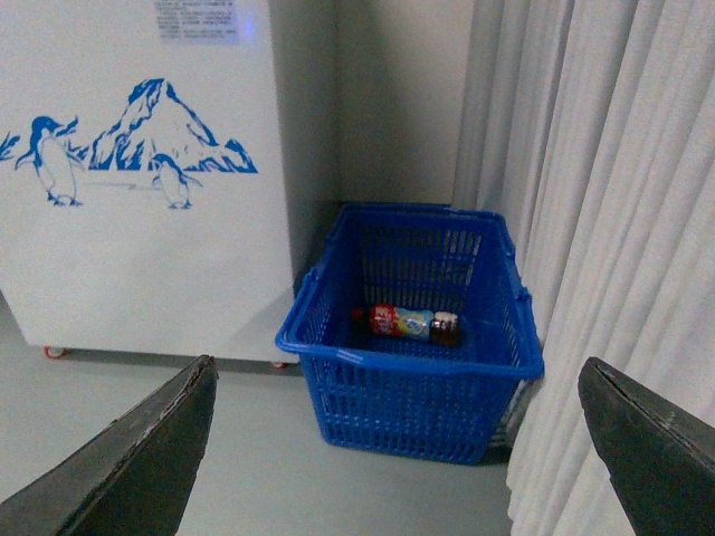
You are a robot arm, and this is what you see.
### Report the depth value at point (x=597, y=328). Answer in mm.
I'd say 420 mm.

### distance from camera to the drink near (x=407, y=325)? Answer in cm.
The camera is 90.6 cm from the drink near (x=407, y=325).

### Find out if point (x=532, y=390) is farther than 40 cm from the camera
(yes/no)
Yes

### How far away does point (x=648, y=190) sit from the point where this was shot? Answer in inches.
13.6 in from the camera.

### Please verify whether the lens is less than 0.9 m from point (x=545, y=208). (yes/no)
Yes

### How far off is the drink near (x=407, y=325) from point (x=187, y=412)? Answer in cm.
Straight line: 83.6 cm.

